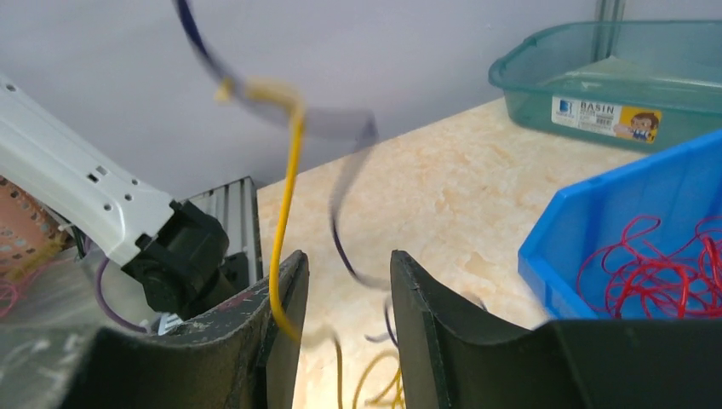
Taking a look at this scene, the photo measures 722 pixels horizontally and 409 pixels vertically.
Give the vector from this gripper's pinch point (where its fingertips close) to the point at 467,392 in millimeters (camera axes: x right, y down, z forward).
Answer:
(20, 7, -94)

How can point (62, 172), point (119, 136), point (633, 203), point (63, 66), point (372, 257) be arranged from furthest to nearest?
point (119, 136) > point (63, 66) > point (372, 257) > point (633, 203) > point (62, 172)

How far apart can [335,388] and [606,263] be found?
28.2 cm

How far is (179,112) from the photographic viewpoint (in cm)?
58.8

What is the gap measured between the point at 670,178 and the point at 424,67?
0.430 m

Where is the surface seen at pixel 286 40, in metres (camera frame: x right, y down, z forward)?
(-0.116, -0.258, 0.568)

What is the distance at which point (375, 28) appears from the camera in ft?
1.939

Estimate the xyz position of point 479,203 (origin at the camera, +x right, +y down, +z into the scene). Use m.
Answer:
(0.153, -0.005, 0.477)

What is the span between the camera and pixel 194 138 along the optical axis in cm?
61.8

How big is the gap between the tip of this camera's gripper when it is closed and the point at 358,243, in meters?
0.332

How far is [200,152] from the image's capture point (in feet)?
2.083

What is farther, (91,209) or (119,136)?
(119,136)

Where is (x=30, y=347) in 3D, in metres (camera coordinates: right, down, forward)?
(-0.029, 0.012, 0.032)

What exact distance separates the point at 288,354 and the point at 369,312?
307 millimetres

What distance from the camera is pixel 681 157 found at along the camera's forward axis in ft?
0.992

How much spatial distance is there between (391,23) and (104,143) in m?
0.499

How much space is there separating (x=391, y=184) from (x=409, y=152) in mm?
86

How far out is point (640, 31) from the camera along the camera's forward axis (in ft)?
1.948

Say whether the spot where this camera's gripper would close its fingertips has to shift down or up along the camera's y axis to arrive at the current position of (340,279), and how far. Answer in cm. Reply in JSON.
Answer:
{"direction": "down", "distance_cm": 6.6}

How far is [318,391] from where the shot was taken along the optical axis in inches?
13.48

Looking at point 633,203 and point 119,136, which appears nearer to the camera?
point 633,203

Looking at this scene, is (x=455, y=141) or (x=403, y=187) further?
(x=455, y=141)

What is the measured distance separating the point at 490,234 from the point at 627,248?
0.437ft

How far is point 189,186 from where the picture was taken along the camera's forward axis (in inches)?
26.08

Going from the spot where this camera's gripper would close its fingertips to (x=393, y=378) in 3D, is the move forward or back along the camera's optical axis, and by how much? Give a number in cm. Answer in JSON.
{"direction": "forward", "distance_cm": 18.4}

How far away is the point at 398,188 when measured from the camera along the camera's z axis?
0.546 m

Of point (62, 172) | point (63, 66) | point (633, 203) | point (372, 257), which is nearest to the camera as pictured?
point (62, 172)
